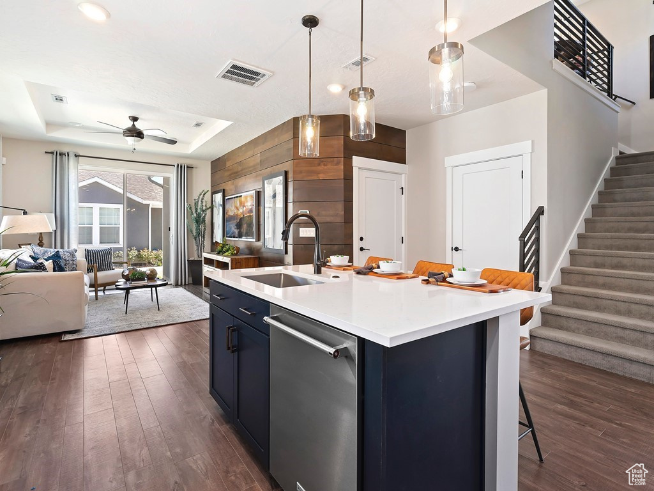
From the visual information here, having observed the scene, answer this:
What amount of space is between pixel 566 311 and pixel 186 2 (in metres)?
4.23

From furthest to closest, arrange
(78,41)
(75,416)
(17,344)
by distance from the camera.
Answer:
(17,344), (78,41), (75,416)

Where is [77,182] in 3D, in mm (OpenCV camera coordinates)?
(-4578, -1155, 6387)

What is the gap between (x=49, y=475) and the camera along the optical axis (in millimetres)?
1683

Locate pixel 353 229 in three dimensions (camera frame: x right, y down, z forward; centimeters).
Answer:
(35, -21, 454)

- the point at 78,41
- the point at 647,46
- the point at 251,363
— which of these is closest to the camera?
the point at 251,363

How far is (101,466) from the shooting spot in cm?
176

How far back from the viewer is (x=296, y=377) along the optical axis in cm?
139

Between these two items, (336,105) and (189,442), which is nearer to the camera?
(189,442)

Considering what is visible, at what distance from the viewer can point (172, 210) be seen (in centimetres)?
746

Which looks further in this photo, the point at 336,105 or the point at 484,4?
the point at 336,105

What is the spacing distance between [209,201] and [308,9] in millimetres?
5931

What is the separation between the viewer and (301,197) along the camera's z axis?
179 inches

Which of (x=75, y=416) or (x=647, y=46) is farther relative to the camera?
(x=647, y=46)

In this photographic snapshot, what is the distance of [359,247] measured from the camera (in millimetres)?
4613

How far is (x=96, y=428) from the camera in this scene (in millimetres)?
2096

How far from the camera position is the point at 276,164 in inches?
197

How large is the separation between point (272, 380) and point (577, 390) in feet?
7.81

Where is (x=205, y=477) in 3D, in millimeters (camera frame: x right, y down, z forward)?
(-583, 1119, 1677)

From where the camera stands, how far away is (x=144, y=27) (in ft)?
8.45

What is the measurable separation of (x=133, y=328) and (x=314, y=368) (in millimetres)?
3653

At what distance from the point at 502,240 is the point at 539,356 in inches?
51.0

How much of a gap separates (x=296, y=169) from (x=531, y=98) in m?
2.79
